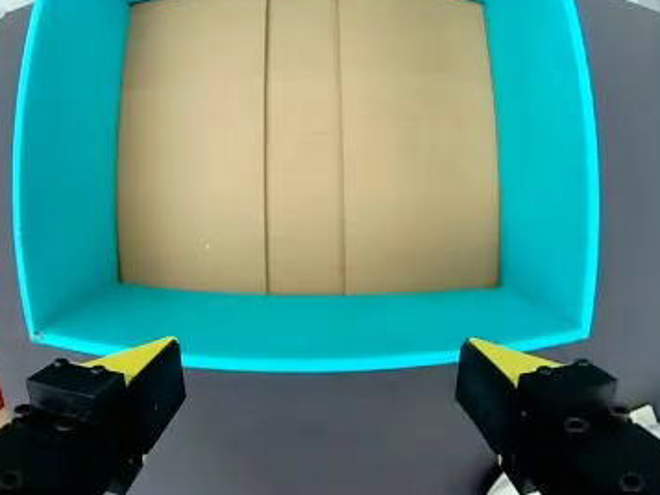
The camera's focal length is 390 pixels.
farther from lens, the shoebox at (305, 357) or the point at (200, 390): The point at (200, 390)
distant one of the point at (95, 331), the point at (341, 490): The point at (341, 490)
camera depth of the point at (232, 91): 31.5 cm
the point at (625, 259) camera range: 35.3 cm
